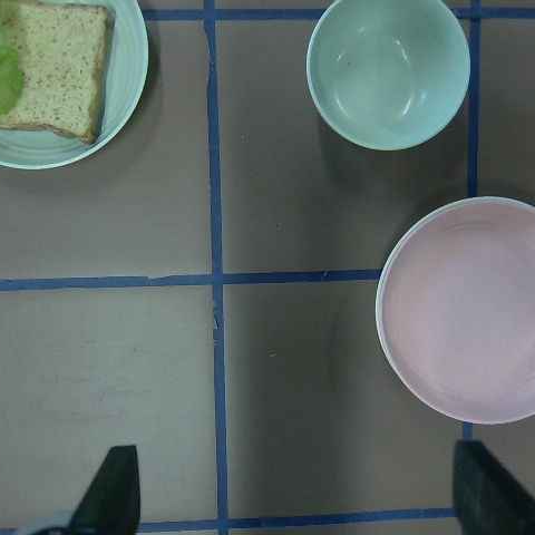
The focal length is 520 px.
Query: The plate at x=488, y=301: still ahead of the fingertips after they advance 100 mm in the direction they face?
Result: Yes
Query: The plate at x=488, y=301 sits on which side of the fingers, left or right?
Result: Right, I think.
